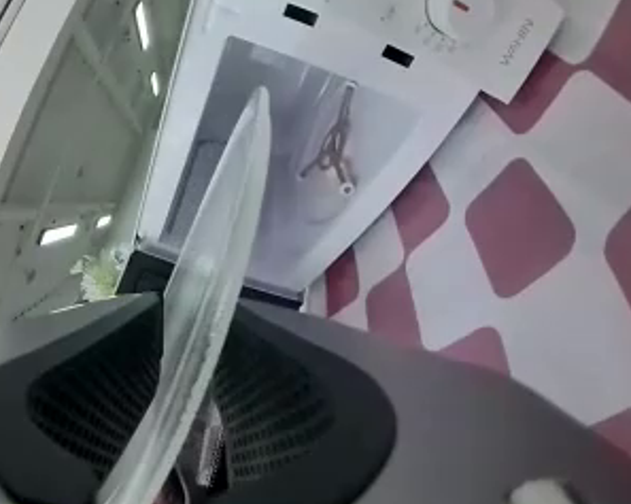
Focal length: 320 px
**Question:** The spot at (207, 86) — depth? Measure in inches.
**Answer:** 8.2

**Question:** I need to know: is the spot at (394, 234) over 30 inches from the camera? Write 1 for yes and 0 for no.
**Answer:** 0

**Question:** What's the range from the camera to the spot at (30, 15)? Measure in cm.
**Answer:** 135.7

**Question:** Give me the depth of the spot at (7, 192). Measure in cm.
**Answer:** 190.7

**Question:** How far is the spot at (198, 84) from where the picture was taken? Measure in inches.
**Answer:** 8.1

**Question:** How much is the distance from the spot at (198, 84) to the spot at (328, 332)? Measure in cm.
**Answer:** 20.0

